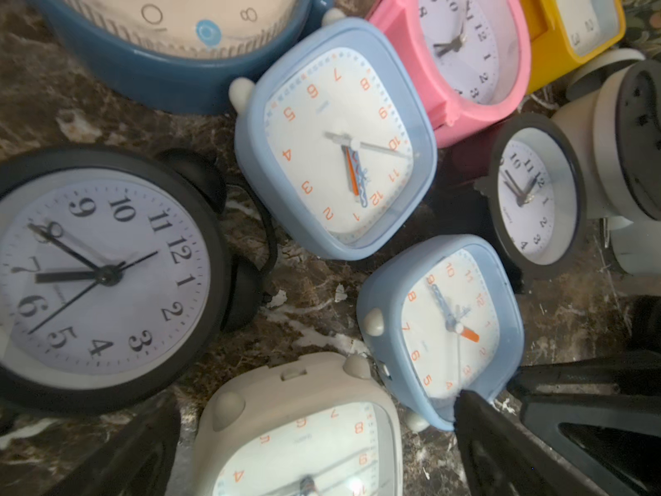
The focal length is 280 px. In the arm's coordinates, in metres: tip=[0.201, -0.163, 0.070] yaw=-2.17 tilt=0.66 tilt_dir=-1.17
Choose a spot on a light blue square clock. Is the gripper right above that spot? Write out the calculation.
Light blue square clock: at (440, 320)
Going straight down, the gripper lands at: (270, 356)
Error right in the picture ≈ 0.092 m
Error up in the picture ≈ 0.017 m
Picture right, in the arm's axes = (cos(yaw), sin(yaw)) = (cos(-2.17), sin(-2.17)) = (-0.564, -0.826)
Picture up, in the arm's axes = (-sin(yaw), cos(yaw)) = (0.826, -0.564)
Move = error right · picture right + error up · picture up = 0.092 · (-0.564, -0.826) + 0.017 · (0.826, -0.564) = (-0.038, -0.086) m
Goal = tip + move = (0.201, -0.163) + (-0.038, -0.086) = (0.163, -0.249) m
Distance to move = √((-0.038)² + (-0.086)²) = 0.094 m
Lined up (within 0.02 m)? 0.094 ≥ 0.02, so no
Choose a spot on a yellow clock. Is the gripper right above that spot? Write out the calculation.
Yellow clock: at (579, 19)
Going straight down, the gripper lands at: (270, 356)
Error right in the picture ≈ 0.244 m
Error up in the picture ≈ 0.237 m
Picture right, in the arm's axes = (cos(yaw), sin(yaw)) = (cos(-2.17), sin(-2.17)) = (-0.564, -0.826)
Picture up, in the arm's axes = (-sin(yaw), cos(yaw)) = (0.826, -0.564)
Move = error right · picture right + error up · picture up = 0.244 · (-0.564, -0.826) + 0.237 · (0.826, -0.564) = (0.058, -0.335) m
Goal = tip + move = (0.201, -0.163) + (0.058, -0.335) = (0.259, -0.498) m
Distance to move = √(0.058² + (-0.335)²) = 0.340 m
Lined up (within 0.02 m)? 0.340 ≥ 0.02, so no
